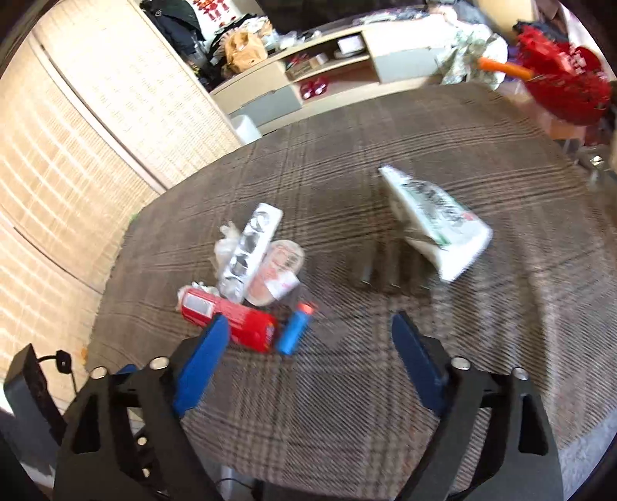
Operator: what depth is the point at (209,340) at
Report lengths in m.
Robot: 0.093
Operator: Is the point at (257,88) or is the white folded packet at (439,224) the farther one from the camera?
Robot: point at (257,88)
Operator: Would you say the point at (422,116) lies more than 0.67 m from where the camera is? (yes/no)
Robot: no
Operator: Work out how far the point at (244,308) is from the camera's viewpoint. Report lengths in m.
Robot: 0.191
